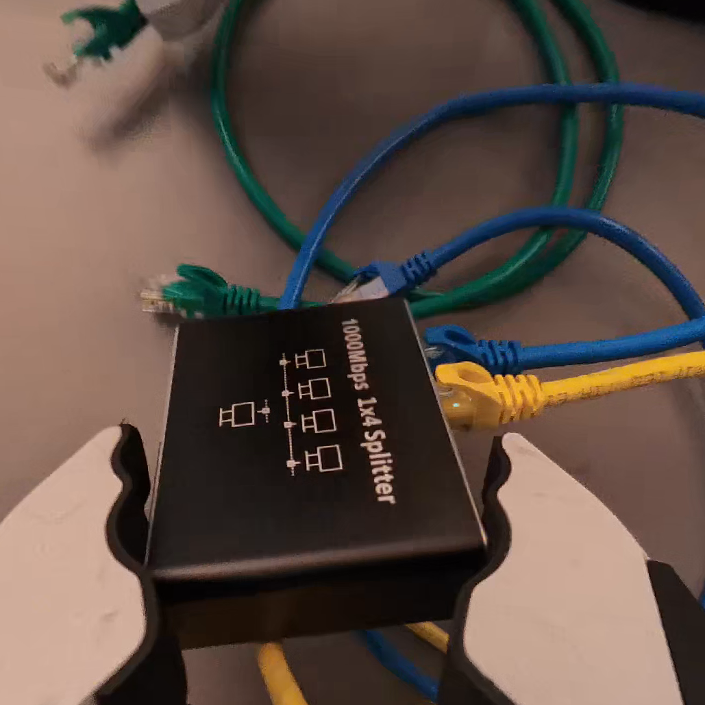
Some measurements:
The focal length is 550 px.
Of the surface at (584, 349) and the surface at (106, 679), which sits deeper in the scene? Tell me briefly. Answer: The farther one is the surface at (584, 349).
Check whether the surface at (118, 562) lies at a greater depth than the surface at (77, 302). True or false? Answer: false
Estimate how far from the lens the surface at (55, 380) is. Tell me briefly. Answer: I'd estimate 18.1 centimeters.
